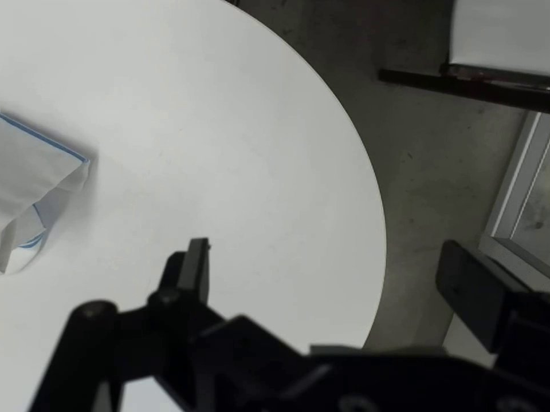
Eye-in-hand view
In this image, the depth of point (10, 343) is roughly 26 in.
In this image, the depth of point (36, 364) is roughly 27 in.
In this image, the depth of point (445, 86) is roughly 39 in.
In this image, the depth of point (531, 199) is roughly 54 in.
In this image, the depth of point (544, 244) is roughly 56 in.
